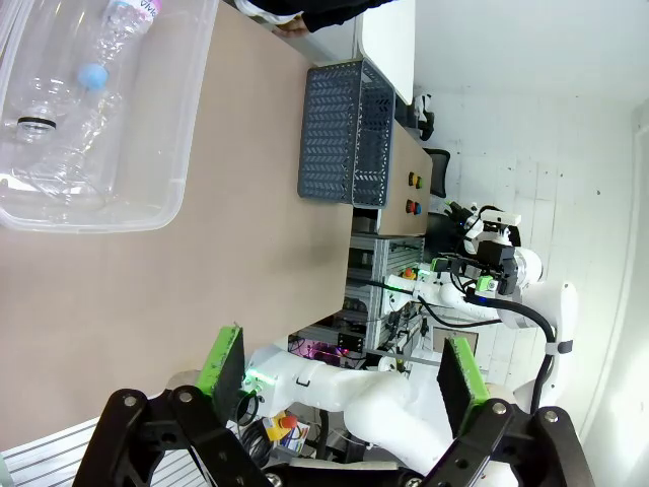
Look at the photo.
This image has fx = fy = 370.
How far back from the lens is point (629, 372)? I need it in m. 1.95 m
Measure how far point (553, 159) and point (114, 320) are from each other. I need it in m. 2.95 m
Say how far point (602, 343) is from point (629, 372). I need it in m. 0.38 m
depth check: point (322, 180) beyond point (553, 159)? nope
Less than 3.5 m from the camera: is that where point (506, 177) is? yep
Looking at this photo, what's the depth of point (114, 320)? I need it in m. 0.40 m
